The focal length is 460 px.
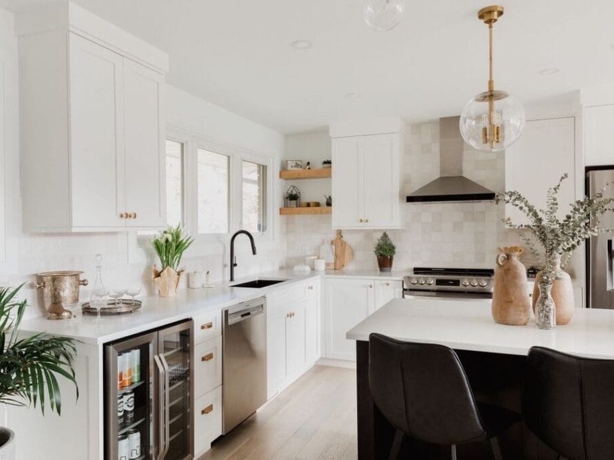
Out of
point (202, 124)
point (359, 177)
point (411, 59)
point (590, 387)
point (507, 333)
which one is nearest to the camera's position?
point (590, 387)

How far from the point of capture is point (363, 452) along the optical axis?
6.83ft

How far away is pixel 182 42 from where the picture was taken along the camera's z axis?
2.73 meters

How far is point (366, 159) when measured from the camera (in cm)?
473

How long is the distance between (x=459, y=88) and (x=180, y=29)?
221 centimetres

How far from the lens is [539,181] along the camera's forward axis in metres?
4.19

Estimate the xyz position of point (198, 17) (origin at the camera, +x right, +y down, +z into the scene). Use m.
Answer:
(-0.57, -1.11, 2.42)

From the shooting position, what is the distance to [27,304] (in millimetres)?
2390

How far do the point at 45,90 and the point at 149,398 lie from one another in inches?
65.0

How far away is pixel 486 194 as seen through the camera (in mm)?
4187

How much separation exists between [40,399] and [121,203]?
3.96ft

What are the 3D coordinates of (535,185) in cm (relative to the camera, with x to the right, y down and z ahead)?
(205, -40, 420)

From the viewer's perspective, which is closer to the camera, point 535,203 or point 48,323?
point 48,323

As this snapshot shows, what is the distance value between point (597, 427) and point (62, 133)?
2.55 m

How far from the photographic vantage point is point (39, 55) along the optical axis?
7.72 feet

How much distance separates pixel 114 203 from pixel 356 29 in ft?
5.47

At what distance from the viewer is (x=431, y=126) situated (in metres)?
4.80

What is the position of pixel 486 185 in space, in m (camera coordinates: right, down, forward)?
(1.77, -0.44, 4.62)

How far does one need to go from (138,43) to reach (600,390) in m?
2.75

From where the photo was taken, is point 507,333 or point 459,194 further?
point 459,194

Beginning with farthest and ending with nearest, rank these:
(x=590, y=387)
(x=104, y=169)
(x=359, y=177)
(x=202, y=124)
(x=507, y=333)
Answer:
(x=359, y=177), (x=202, y=124), (x=104, y=169), (x=507, y=333), (x=590, y=387)

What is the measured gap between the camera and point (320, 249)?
5215mm

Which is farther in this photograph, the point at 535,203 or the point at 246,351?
the point at 535,203
